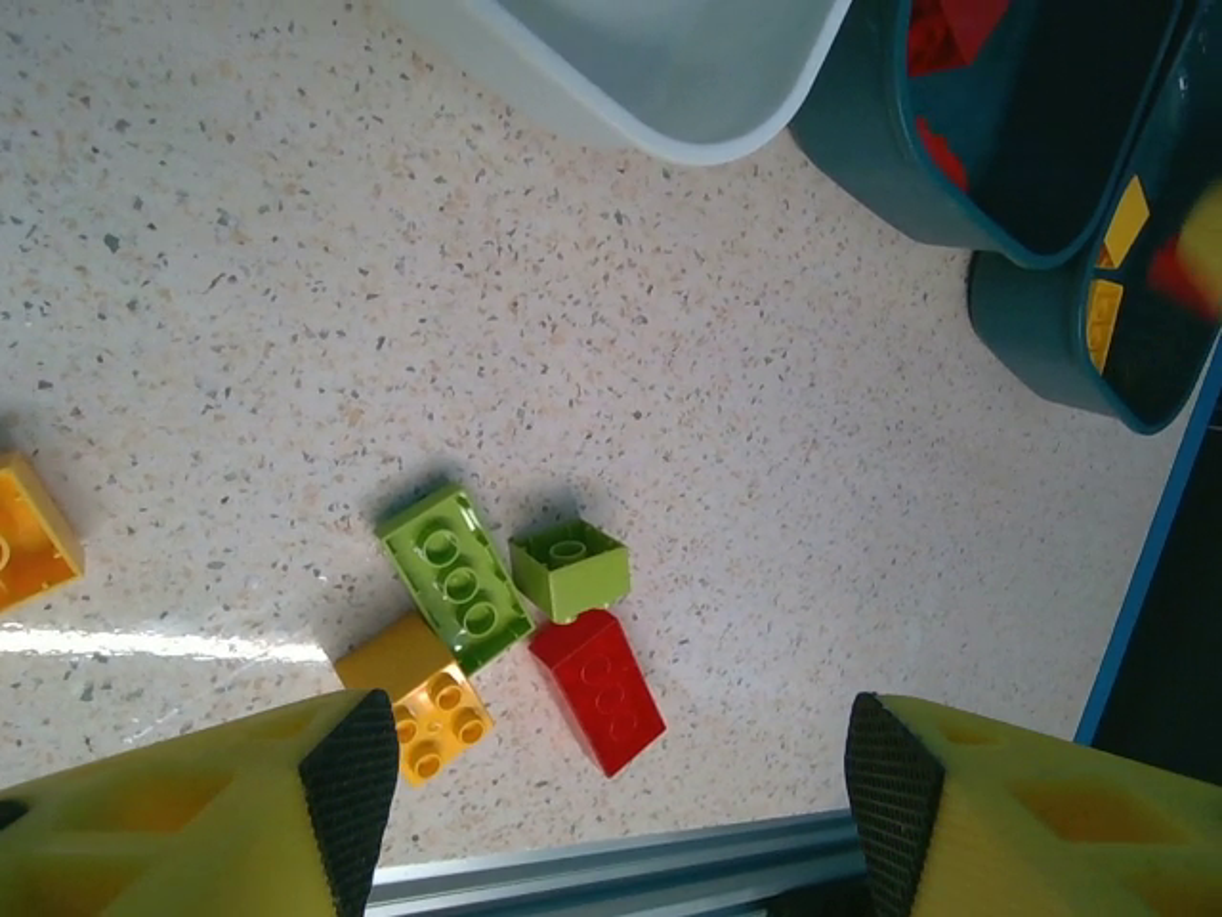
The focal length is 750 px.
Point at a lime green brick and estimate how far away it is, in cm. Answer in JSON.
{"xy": [569, 568], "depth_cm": 25.1}
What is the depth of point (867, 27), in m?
0.243
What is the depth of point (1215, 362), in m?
0.618
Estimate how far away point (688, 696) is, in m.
0.345
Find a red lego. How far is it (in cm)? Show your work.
Pixel: (587, 654)
Edge pixels: (570, 705), (637, 665)
Span in the image = √((637 - 570)² + (705 - 665)²) = 78 px
Real span ≈ 3.1 cm
Depth = focal length · real span / span in the image = 750 · 3.1 / 78 = 29.8 cm
